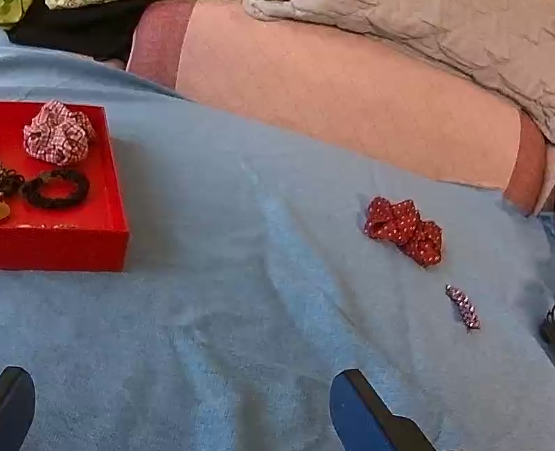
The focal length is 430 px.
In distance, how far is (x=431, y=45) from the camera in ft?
2.199

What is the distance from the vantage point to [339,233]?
1.416ft

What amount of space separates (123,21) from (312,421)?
721 millimetres

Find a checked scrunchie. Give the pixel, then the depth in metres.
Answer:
(59, 132), 0.354 metres

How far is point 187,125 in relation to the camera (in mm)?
549

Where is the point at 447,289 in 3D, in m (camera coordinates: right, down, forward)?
(0.178, 0.062, 0.410)

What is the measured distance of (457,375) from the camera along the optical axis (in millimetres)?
308

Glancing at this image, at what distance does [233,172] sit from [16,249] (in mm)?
273

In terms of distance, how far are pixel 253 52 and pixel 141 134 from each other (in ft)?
0.903

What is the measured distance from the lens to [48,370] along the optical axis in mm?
195

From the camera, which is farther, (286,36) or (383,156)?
(383,156)

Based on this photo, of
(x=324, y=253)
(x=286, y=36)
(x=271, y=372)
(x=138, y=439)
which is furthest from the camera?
(x=286, y=36)

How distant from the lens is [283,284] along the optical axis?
335mm

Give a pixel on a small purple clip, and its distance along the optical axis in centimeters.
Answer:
(463, 306), 38.4 centimeters

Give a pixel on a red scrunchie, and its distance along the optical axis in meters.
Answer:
(405, 229), 0.422 meters

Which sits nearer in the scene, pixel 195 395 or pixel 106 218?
pixel 195 395

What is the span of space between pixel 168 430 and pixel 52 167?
278 millimetres

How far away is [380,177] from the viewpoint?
2.017 feet

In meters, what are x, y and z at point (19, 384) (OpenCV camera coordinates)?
(-0.062, 0.039, 0.085)

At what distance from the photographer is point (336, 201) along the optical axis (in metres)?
0.489

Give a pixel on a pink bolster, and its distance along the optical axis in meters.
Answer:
(328, 91), 0.678 meters
